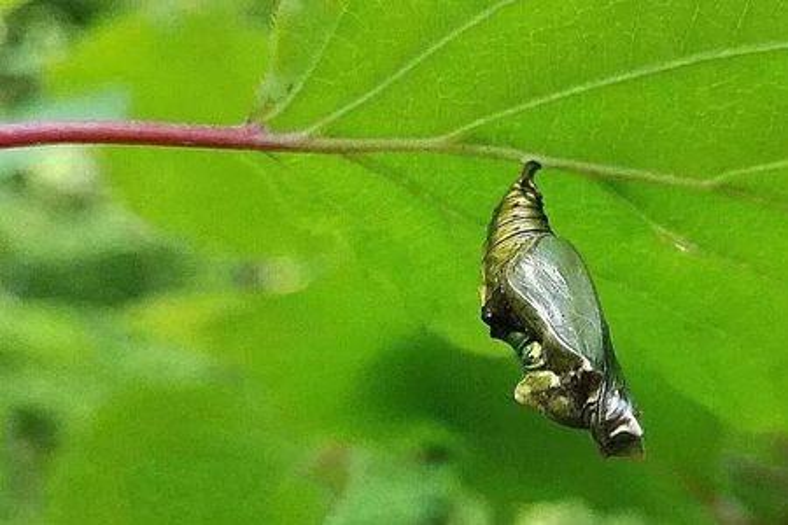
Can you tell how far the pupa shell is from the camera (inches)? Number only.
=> 7.1
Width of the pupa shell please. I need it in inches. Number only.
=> 0.3
